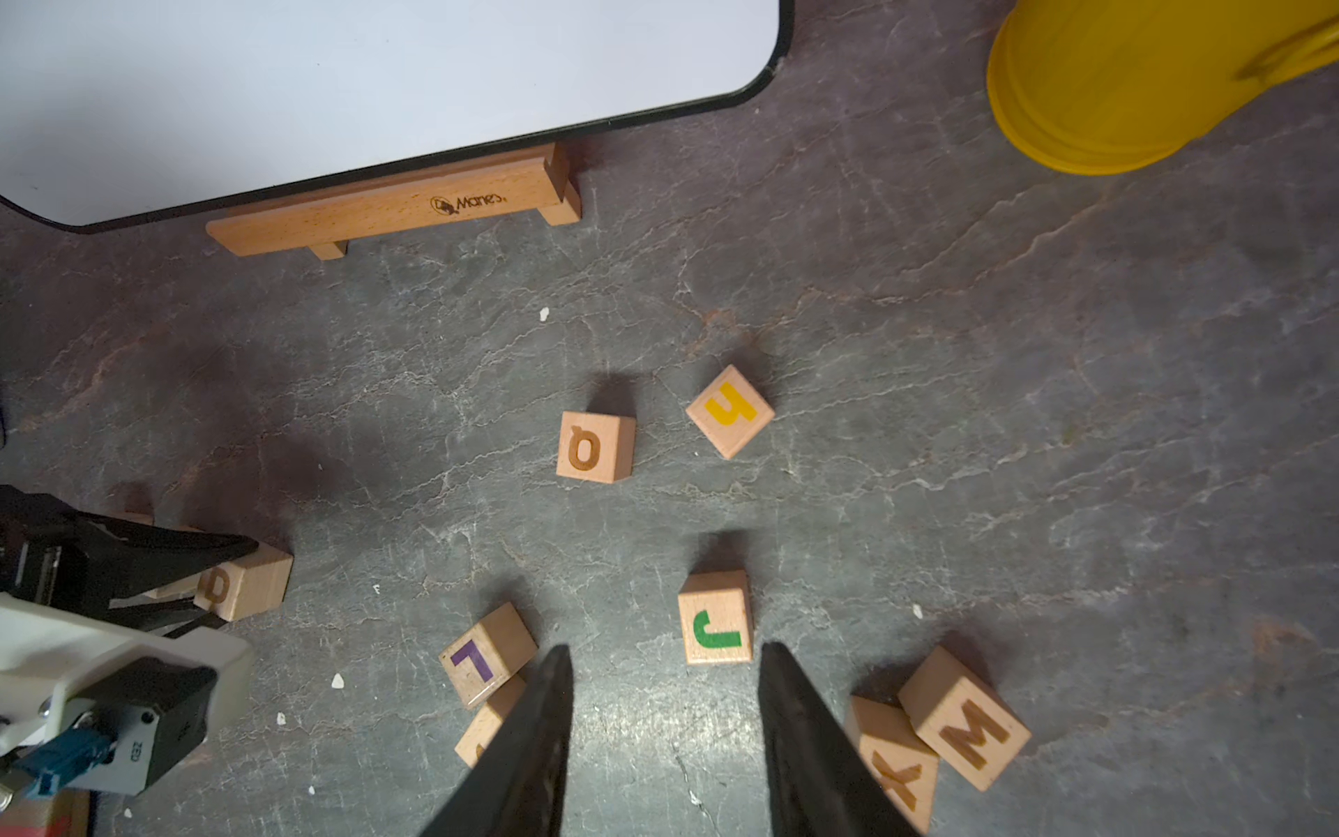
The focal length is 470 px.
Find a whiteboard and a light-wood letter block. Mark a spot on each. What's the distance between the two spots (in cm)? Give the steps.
Whiteboard: at (183, 102), depth ~ 20.5 cm
Light-wood letter block: at (964, 722), depth ~ 18.5 cm
Gap in the image plane ~ 40.8 cm
Depth gap = 20.5 - 18.5 = 2.0 cm
Distance = sqrt(gap in the image plane**2 + depth gap**2) = sqrt(40.8**2 + 2.0**2) = 40.8 cm
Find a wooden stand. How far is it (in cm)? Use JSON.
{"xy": [513, 181], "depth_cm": 20.7}
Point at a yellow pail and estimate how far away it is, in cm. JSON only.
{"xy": [1113, 79], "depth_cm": 16.5}
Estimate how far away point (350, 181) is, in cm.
23.6
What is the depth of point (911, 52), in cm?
22.7
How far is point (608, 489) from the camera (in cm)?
25.2
